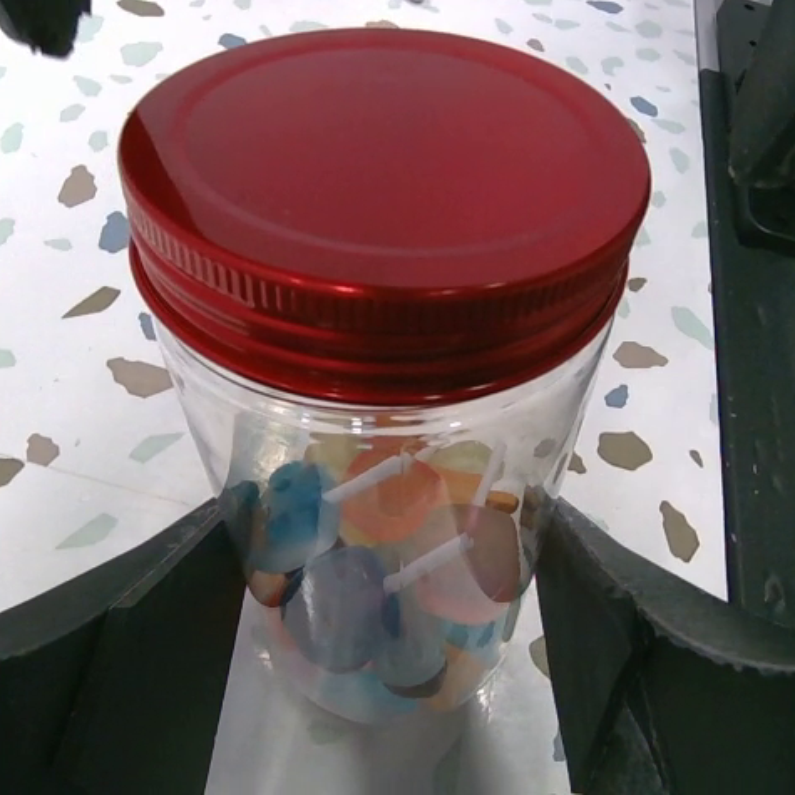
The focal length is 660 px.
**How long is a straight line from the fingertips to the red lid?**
93 millimeters.

